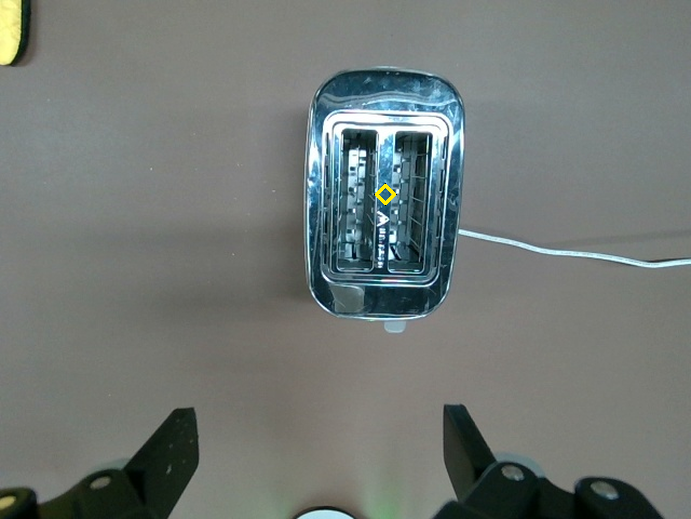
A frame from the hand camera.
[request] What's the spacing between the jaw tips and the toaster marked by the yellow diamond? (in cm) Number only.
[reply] 28.2
